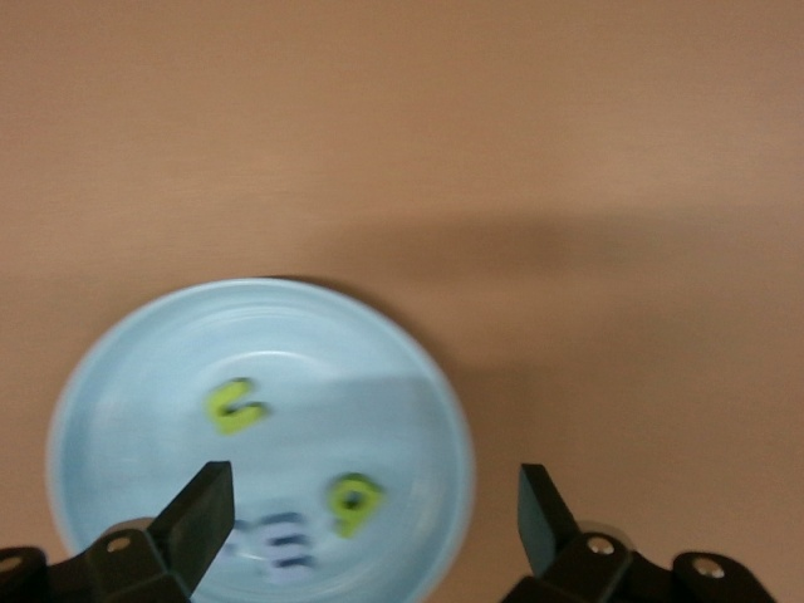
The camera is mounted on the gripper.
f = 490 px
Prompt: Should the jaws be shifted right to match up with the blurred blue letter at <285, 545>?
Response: No

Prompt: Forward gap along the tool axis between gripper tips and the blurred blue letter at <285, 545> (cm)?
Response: 9.1 cm from the fingertips.

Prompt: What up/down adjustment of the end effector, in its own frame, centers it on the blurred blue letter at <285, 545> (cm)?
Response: Move 7.5 cm down.

